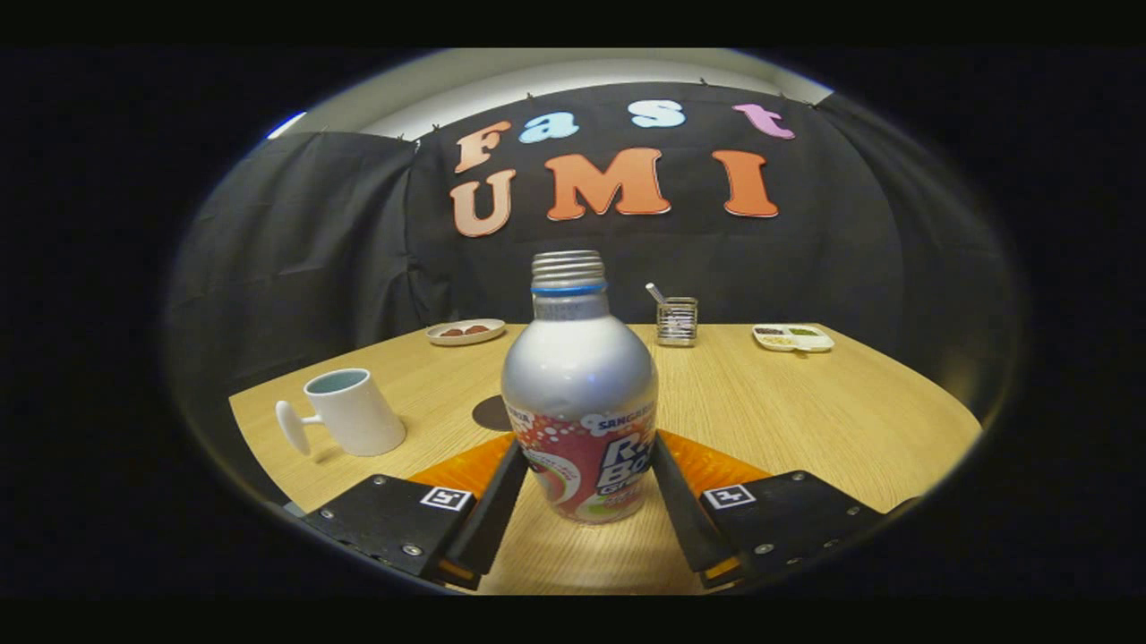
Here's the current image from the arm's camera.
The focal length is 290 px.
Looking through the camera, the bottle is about 98 mm away.
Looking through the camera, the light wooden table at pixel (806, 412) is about 259 mm away.
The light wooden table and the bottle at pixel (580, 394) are 322 mm apart.
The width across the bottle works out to 60 mm.
